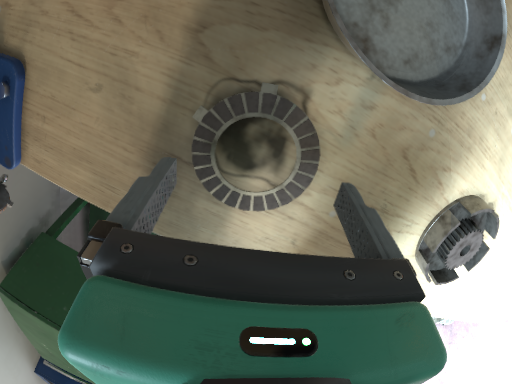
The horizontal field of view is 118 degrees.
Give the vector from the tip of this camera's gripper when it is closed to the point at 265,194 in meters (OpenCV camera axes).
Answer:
(0.006, 0.009, 0.050)

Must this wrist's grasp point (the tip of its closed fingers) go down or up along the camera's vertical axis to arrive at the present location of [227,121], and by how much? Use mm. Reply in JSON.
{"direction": "up", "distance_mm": 47}

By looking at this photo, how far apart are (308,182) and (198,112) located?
106mm

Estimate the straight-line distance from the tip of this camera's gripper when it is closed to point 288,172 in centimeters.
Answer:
5.0

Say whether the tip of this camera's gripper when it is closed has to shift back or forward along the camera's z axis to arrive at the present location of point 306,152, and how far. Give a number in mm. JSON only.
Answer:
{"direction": "forward", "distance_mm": 29}

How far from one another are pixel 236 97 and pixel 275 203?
9.7 centimetres

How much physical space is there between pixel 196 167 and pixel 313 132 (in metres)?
0.099

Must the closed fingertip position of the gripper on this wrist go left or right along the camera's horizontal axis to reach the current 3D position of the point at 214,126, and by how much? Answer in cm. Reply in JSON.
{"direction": "left", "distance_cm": 3.4}

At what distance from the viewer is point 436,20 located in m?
0.131

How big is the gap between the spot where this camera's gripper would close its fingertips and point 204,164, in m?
0.059

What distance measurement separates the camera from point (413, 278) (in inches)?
2.95

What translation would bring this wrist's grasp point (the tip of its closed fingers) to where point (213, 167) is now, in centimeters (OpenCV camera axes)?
(-3.7, -1.4, 3.8)

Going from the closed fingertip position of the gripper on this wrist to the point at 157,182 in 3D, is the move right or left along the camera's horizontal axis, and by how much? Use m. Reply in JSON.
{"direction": "left", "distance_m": 0.055}

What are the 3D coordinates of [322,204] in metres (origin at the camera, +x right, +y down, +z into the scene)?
(0.061, 0.011, 0.223)

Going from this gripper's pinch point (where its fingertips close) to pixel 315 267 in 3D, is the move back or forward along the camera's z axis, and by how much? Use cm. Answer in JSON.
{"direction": "back", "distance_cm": 8.9}

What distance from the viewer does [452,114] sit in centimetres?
17.3

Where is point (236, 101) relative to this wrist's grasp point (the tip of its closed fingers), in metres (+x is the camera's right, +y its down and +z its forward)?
(-0.016, -0.060, 0.009)

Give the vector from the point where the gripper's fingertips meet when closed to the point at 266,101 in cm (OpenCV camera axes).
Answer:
(0.6, -6.0, 0.9)

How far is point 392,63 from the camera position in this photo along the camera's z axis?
156 millimetres

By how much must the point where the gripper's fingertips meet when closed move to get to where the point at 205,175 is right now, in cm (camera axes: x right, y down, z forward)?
(-4.4, -0.7, 4.0)
